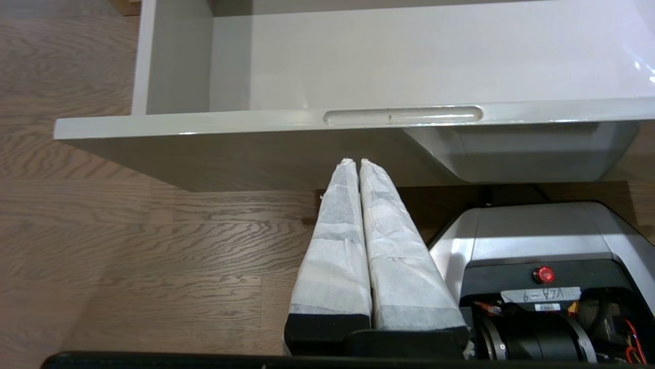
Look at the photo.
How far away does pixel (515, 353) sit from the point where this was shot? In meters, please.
0.579 m
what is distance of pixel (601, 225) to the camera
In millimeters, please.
582 mm
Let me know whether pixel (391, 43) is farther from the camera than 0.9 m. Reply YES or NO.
NO
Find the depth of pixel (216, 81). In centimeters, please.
51.3 cm
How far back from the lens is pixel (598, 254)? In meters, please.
0.574 m
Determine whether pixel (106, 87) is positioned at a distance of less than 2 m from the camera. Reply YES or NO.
YES
